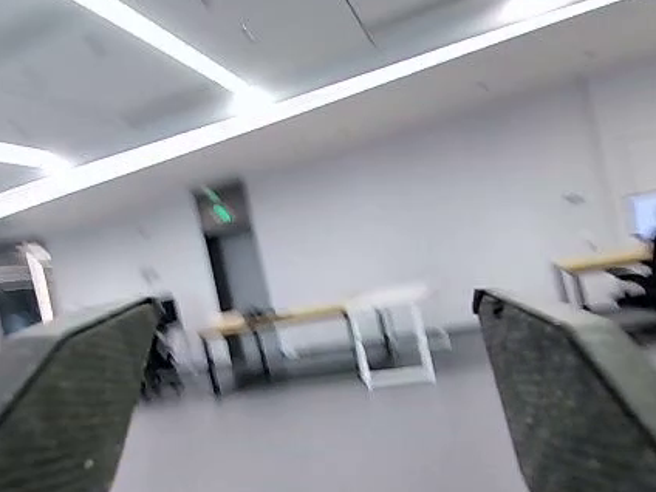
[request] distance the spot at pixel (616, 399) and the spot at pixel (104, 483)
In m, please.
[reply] Approx. 0.076 m
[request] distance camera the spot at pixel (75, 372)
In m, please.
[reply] Approx. 0.069 m
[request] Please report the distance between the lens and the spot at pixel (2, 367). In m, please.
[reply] Approx. 0.064 m
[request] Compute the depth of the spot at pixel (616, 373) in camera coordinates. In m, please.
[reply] Approx. 0.061 m
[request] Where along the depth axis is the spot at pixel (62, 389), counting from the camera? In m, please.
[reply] Approx. 0.067 m
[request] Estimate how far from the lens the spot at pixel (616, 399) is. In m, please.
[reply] Approx. 0.058 m
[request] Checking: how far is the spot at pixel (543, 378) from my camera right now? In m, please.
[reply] Approx. 0.072 m
